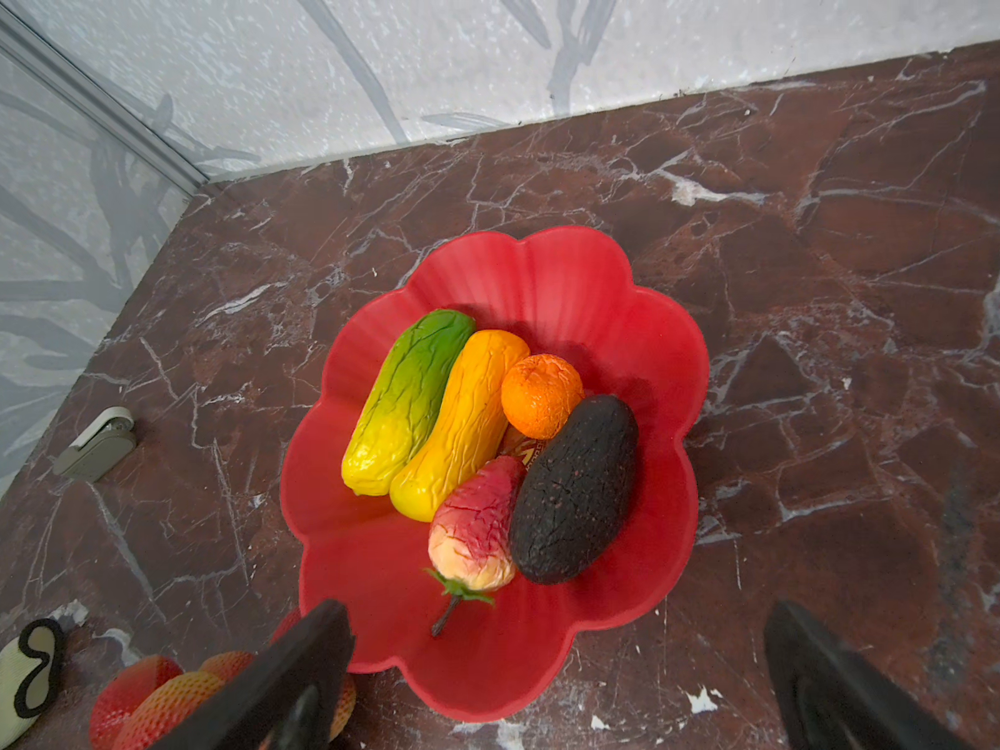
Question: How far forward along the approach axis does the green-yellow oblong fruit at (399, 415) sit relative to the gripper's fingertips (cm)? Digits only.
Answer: 15.8

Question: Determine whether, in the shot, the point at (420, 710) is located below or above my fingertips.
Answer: below

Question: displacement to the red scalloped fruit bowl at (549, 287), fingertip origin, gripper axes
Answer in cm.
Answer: 0.1 to the right, 1.0 up and 21.4 forward

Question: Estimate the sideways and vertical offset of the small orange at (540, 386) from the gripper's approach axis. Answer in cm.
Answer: 0.4 to the left and 2.2 down

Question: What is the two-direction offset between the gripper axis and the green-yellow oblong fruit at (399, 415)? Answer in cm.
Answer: 9.0 to the left and 4.7 down

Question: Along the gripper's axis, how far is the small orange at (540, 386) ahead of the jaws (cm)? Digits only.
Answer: 14.4

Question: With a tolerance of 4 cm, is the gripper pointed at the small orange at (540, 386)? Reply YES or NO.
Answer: YES

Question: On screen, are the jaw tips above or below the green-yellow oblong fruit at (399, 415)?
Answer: below

